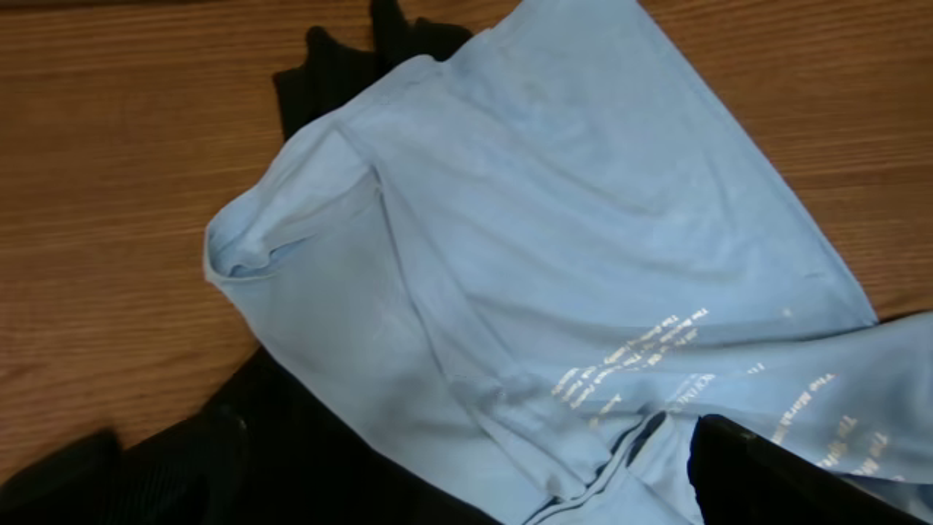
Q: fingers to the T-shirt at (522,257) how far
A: roughly 25.0 centimetres
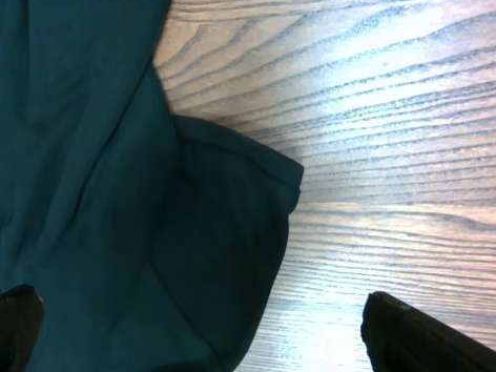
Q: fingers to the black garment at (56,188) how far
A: roughly 17.8 centimetres
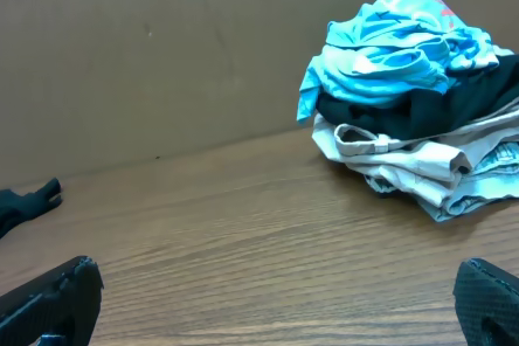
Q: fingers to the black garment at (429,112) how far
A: roughly 28.9 centimetres
